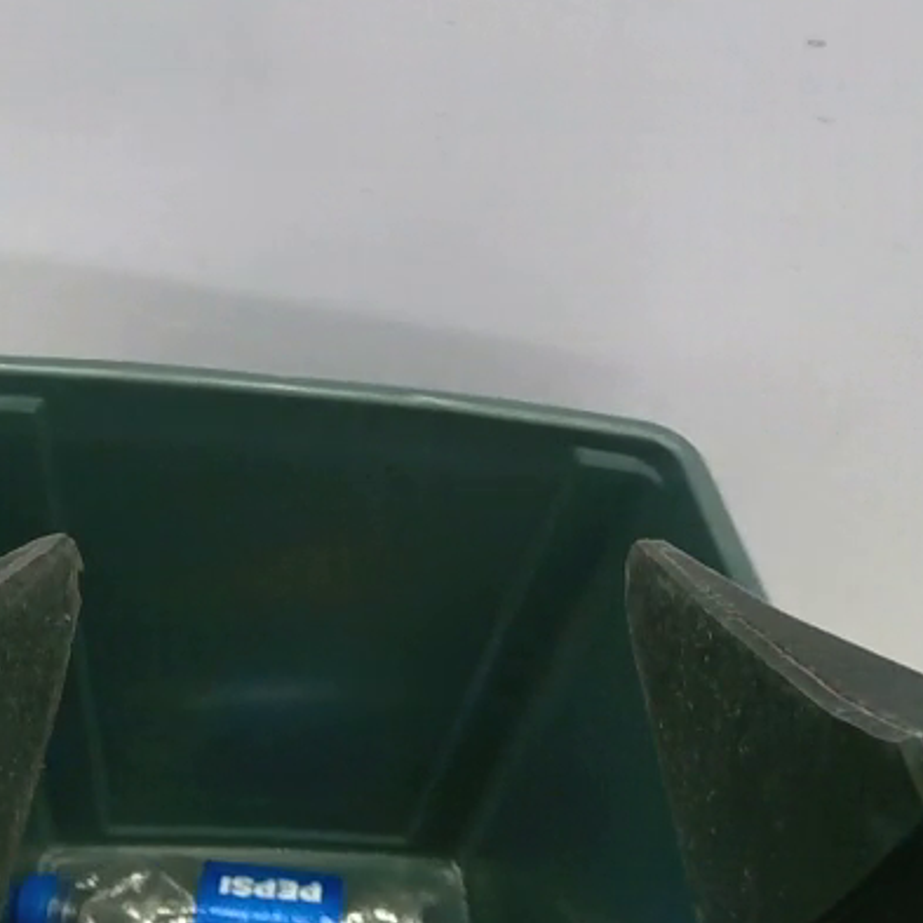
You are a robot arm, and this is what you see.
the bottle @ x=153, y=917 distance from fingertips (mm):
424
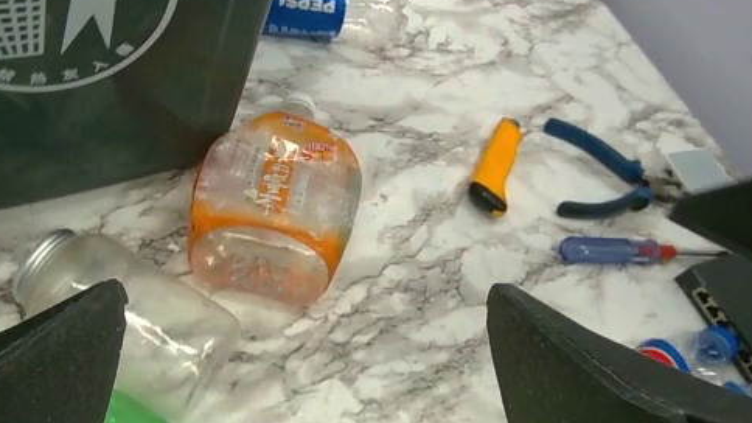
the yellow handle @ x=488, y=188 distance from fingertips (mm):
416
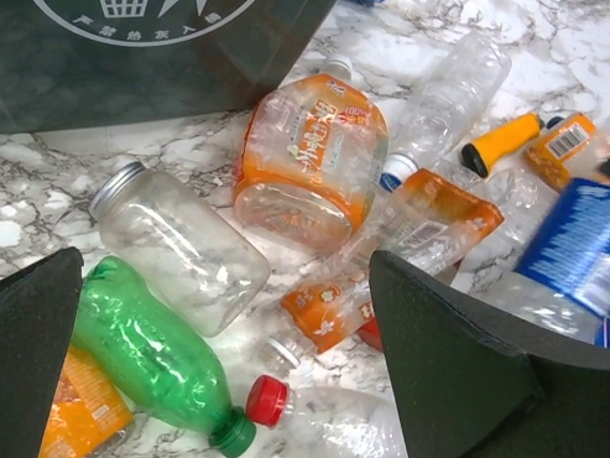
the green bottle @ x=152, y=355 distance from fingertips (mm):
186
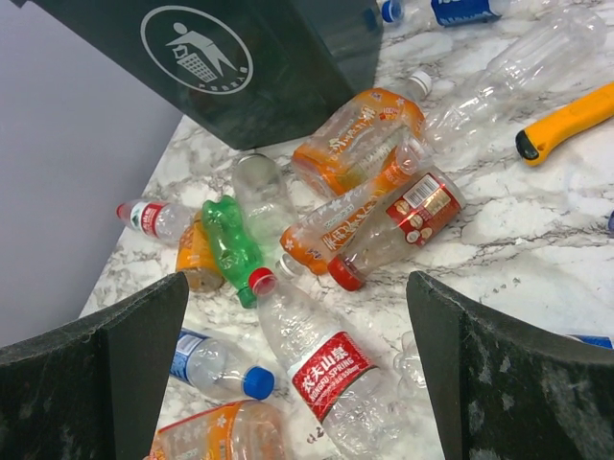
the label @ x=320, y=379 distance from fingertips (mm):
208
